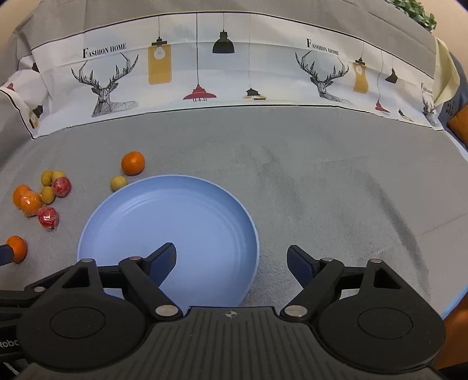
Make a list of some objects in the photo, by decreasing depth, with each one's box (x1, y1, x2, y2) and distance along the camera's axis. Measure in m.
orange tangerine: [121, 151, 145, 175], 0.303 m
yellow-green small fruit: [110, 175, 128, 192], 0.282 m
yellow-green small fruit: [51, 171, 66, 182], 0.274 m
yellow-green small fruit: [41, 170, 53, 186], 0.271 m
red wrapped candy ball: [52, 177, 71, 197], 0.261 m
yellow-green small fruit: [40, 186, 56, 205], 0.251 m
blue plate: [78, 175, 259, 312], 0.247 m
red wrapped candy ball: [37, 207, 59, 229], 0.221 m

